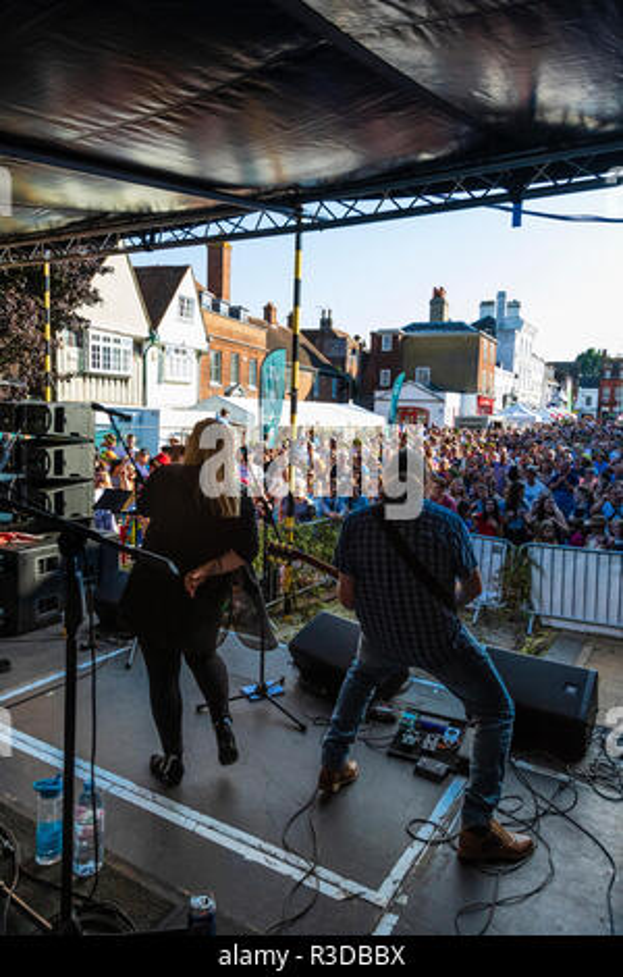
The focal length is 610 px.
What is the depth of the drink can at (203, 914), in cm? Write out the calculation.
Edge pixels: (201, 894), (201, 933)
Physical span ≈ 14.6 cm
Span in the image = 933 - 894 = 39 px
Depth = focal length · physical span / span in the image = 610 · 14.6 / 39 = 228.4 cm
